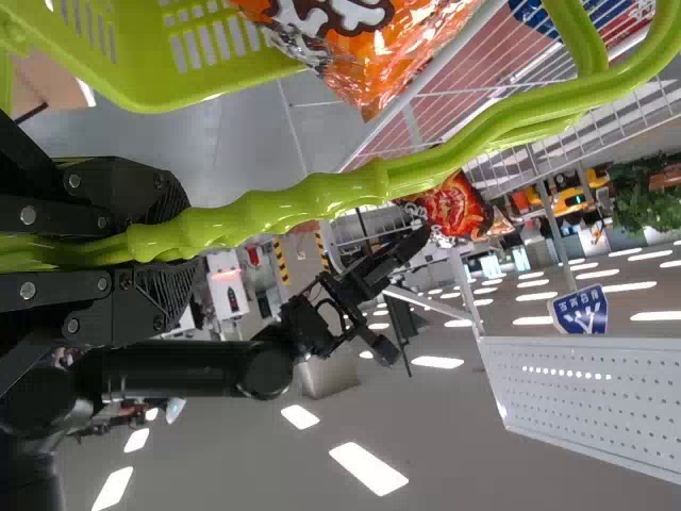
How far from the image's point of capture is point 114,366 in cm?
48.3

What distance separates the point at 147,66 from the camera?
31.0 cm

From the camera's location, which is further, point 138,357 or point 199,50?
point 138,357

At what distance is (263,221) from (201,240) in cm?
2.2

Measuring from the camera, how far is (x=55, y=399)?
42.4cm

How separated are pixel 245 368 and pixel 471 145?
450 millimetres

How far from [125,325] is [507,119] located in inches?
6.03

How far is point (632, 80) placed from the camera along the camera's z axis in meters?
0.14

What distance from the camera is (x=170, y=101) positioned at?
31.8 centimetres

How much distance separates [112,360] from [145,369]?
0.125 feet

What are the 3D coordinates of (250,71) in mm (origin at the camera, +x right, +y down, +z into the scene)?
(-70, -141, 328)

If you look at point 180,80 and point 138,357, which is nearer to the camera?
point 180,80

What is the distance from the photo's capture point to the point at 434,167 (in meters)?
0.14

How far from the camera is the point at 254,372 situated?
520 mm

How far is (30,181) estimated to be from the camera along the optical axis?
0.420ft

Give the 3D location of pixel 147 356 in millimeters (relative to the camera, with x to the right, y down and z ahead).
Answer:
(-233, 127, 503)

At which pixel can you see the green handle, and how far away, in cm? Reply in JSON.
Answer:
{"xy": [320, 198], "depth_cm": 14.0}

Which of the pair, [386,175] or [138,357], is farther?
[138,357]
